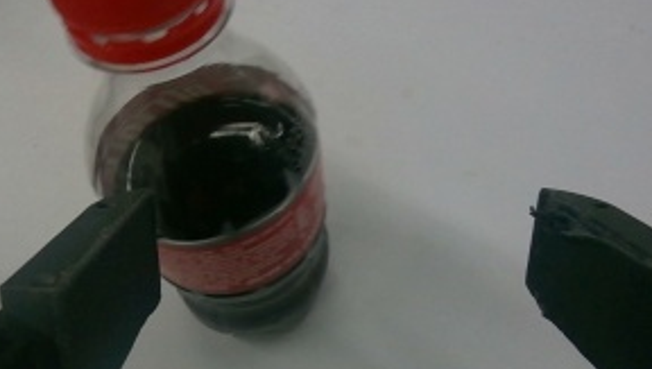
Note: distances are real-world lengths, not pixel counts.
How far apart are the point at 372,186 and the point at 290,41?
4.48 inches

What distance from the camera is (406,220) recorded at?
0.229 metres

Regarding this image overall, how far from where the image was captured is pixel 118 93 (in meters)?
0.128

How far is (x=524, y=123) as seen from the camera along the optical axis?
25.7 centimetres

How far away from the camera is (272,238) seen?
14.4 centimetres

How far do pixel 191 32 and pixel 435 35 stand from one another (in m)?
0.210

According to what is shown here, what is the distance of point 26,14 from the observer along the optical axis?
321 millimetres

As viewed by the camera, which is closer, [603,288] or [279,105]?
[603,288]

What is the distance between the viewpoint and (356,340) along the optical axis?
0.652ft

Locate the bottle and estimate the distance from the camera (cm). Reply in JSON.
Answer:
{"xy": [213, 175], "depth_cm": 13.2}

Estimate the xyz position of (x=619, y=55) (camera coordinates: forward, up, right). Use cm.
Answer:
(28.0, 7.1, 16.1)

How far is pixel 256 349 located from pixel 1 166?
172 mm

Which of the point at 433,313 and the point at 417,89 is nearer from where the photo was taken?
the point at 433,313

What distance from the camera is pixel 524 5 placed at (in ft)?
1.001

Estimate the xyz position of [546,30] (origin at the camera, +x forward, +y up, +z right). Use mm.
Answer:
(293, 90, 128)

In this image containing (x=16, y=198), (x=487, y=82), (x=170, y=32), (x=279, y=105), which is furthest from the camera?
(x=487, y=82)

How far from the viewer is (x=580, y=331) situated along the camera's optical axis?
0.278 ft

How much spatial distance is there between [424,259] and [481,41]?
0.144 meters
